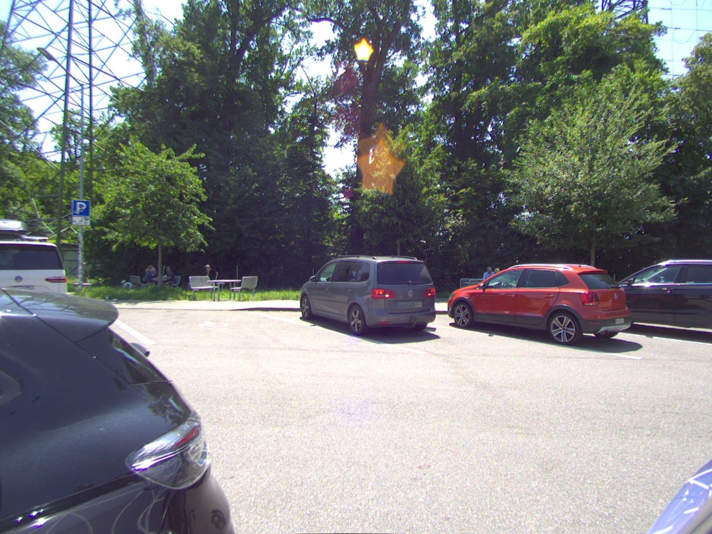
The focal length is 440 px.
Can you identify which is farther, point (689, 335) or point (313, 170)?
point (313, 170)

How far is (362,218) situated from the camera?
1890 centimetres

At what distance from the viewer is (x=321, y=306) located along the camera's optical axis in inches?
425

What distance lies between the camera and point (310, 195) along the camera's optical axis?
94.9 ft

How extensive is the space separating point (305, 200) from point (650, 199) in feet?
59.8

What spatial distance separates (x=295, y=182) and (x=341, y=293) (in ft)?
57.2

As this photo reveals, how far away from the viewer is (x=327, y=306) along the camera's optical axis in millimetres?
10508

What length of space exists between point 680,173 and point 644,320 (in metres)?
14.7

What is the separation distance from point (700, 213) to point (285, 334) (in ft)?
66.2

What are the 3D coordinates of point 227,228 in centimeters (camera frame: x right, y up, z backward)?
(-754, 221, -2571)

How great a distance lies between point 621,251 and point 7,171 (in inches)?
2141

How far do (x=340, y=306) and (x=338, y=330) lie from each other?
571mm

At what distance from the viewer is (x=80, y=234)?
3042 centimetres

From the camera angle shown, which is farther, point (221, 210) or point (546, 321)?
point (221, 210)

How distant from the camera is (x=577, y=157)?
18411 millimetres

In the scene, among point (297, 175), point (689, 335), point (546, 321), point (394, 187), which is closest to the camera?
point (546, 321)

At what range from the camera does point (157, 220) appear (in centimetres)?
1789

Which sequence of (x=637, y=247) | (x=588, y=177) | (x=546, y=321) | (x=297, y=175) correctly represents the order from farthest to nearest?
(x=297, y=175)
(x=637, y=247)
(x=588, y=177)
(x=546, y=321)

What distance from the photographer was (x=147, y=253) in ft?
97.2

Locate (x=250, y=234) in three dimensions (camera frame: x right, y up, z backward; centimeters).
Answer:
(-630, 187, -2612)

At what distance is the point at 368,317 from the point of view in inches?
349

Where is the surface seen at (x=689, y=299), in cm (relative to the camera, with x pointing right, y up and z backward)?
(683, -65, -918)
